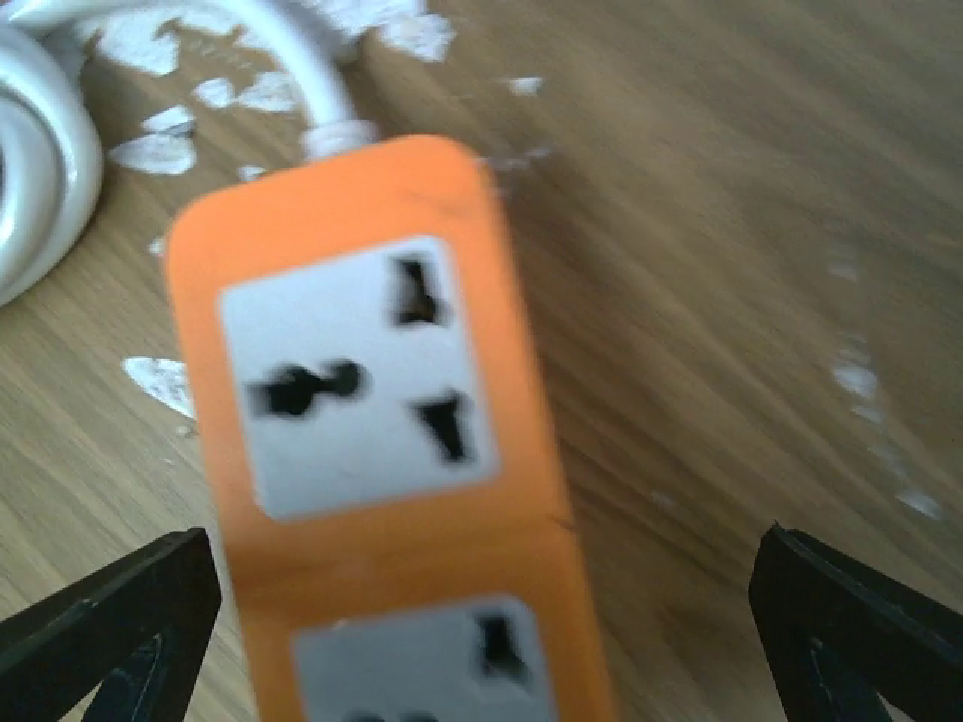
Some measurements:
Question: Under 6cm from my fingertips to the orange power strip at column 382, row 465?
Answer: Yes

